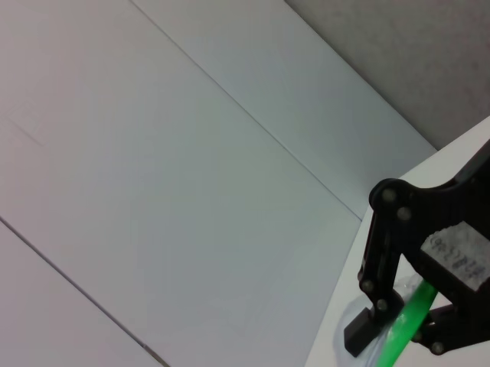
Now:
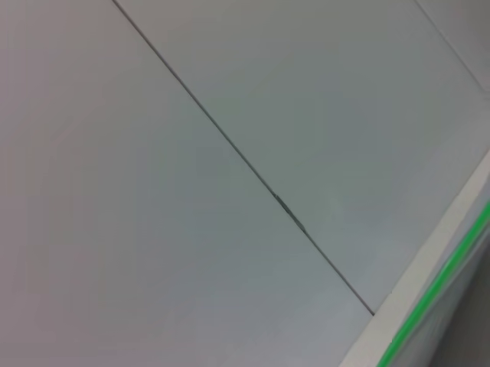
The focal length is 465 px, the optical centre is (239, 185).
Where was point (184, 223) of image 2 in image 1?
out of view
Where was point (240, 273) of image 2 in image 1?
out of view
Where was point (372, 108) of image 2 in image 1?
[232, 231]
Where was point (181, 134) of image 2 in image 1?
[23, 301]
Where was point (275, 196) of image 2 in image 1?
[142, 345]
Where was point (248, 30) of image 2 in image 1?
[95, 177]
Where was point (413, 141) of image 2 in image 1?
[276, 254]
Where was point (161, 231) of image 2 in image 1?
out of view
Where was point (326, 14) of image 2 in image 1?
[174, 149]
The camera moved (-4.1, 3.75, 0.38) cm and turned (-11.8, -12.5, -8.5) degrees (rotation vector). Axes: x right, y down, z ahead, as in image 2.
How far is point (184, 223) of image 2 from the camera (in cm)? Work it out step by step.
Match in image 1: out of view, so can't triangulate
Depth by eye ≈ 40.9 cm
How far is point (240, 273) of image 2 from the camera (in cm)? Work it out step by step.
Match in image 1: out of view, so can't triangulate
Depth by eye ≈ 42.4 cm
